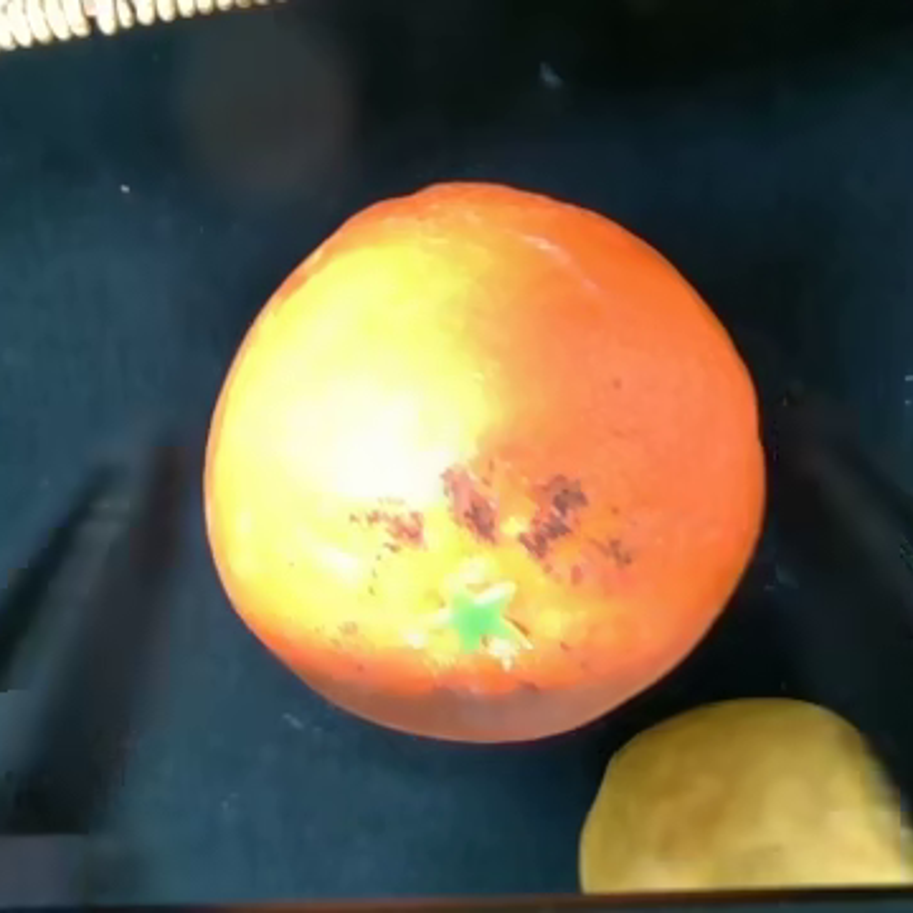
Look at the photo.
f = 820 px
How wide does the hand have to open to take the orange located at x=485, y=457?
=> around 6.2cm
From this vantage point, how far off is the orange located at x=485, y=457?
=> around 7.7cm
